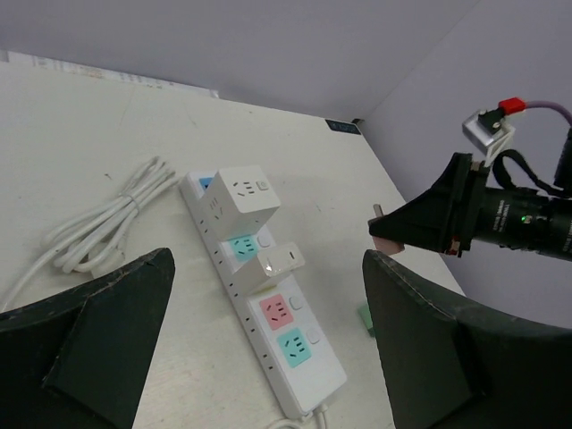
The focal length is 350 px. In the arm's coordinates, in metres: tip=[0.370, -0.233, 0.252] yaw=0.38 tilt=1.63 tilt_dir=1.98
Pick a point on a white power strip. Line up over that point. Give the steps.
White power strip: pixel (302, 368)
Spot straight below the gripper: (126, 396)
Gap right in the image: about 0.159 m
Gap up in the image: about 0.045 m
Image right, in the arm's axes = (cos(yaw), sin(yaw)) = (cos(0.38), sin(0.38)) = (0.929, 0.371)
Image up, in the arm's axes = (-sin(yaw), cos(yaw)) = (-0.371, 0.929)
Move = gap right * image right + gap up * image up = 0.159 * (0.929, 0.371) + 0.045 * (-0.371, 0.929) = (0.131, 0.101) m
New position = tip + move = (0.370, -0.233) + (0.131, 0.101) = (0.501, -0.132) m
Distance to move = sqrt(0.131^2 + 0.101^2) = 0.165 m
Lined up already (within 0.02 m)? 0.165 >= 0.02, so no
